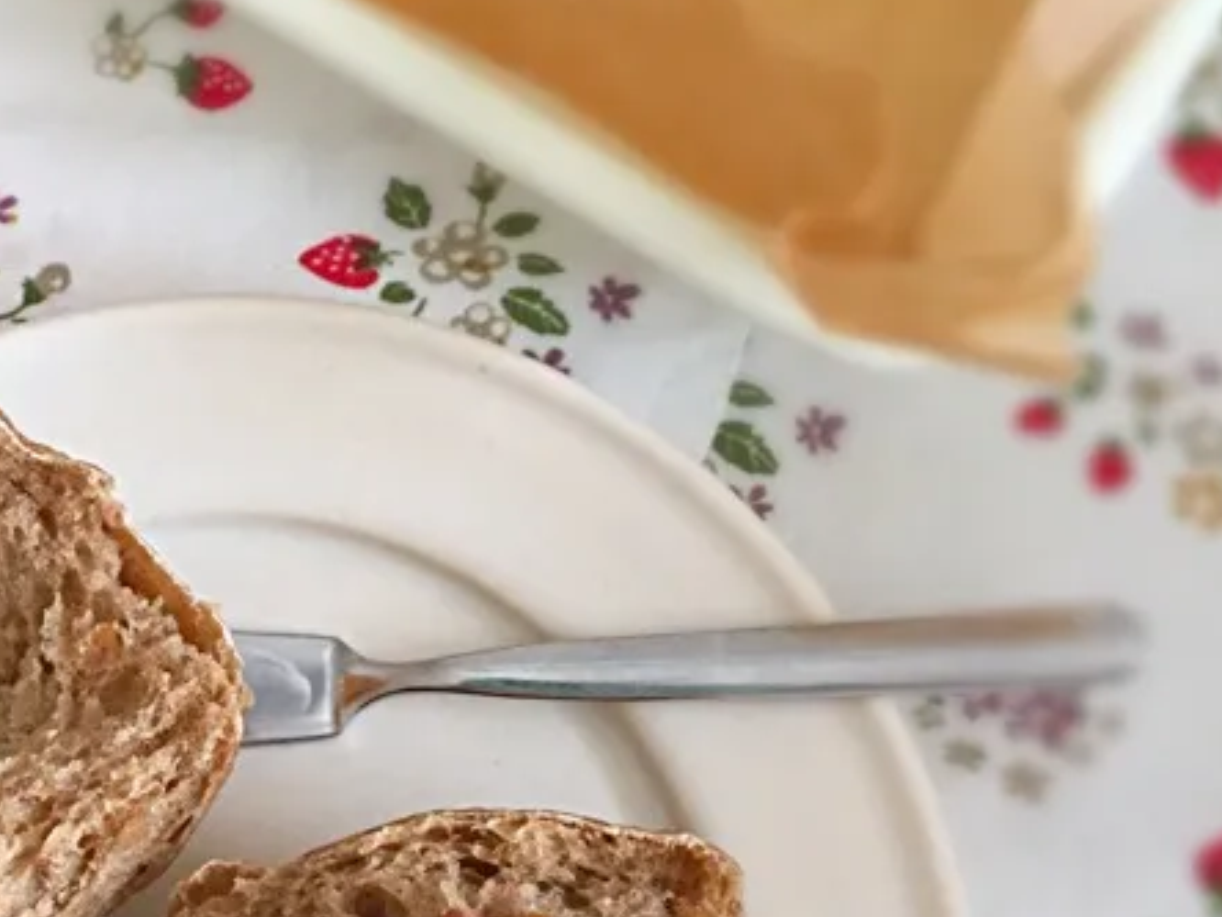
(1) How far does the metal butter knife lie from the point of view of this shot?
Solution: 390 millimetres.
